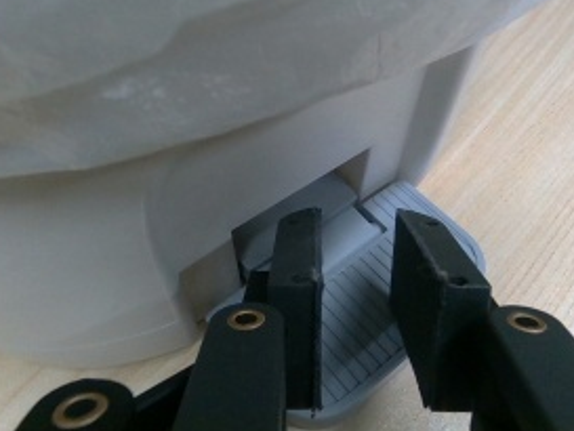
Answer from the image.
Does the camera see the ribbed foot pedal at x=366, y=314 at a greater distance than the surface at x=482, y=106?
No.

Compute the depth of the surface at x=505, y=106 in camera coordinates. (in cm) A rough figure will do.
17 centimeters.

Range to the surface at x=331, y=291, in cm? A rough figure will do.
10 centimeters.

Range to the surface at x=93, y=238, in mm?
69 millimeters.

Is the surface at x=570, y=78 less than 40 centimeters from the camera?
Yes.

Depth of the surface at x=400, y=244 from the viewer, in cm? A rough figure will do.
9 centimeters.

